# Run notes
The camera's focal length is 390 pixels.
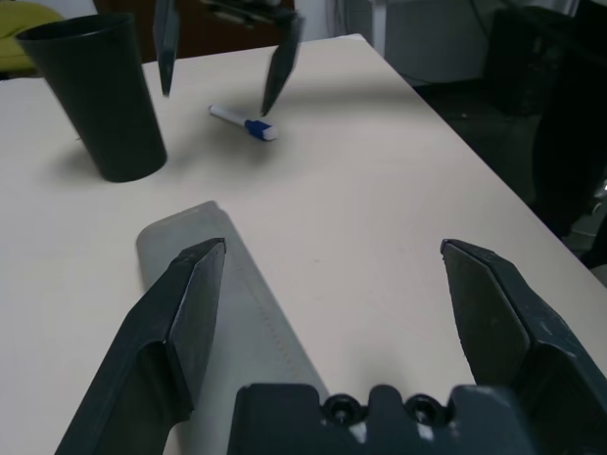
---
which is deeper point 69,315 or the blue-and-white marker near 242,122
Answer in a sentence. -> Between point 69,315 and the blue-and-white marker near 242,122, the one lying at greater depth is the blue-and-white marker near 242,122.
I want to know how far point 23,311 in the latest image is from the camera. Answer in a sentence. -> Point 23,311 in the latest image appears at a camera distance of 0.222 meters.
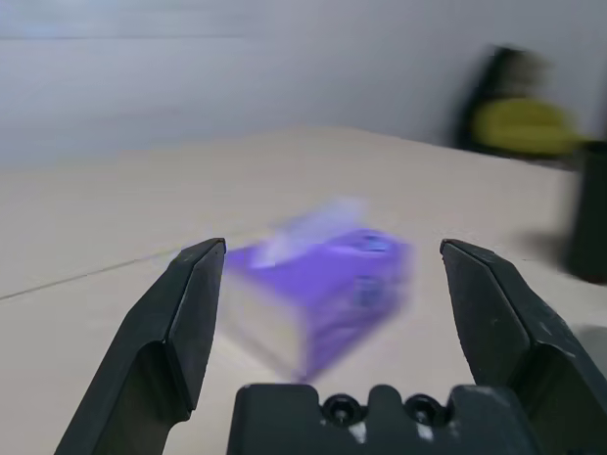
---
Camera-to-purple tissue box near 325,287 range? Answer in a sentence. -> The camera depth at the purple tissue box near 325,287 is 0.241 meters.
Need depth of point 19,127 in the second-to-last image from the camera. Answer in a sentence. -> Point 19,127 in the second-to-last image sits 0.452 meters from the camera.
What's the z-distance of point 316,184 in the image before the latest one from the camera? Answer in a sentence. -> Seen from the camera, point 316,184 in the image before the latest one lies at a depth of 0.296 meters.
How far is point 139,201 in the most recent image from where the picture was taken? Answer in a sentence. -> The photo places point 139,201 in the most recent image at a depth of 0.581 meters.
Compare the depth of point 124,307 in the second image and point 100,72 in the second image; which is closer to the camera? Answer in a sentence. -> Of point 124,307 in the second image and point 100,72 in the second image, the lower depth value goes to point 124,307 in the second image.
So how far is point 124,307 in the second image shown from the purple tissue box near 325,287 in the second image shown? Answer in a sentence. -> Going straight from point 124,307 in the second image shown to the purple tissue box near 325,287 in the second image shown covers 0.192 meters.
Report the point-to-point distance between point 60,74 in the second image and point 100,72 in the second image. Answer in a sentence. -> Point 60,74 in the second image and point 100,72 in the second image sit about 0.095 meters from each other.
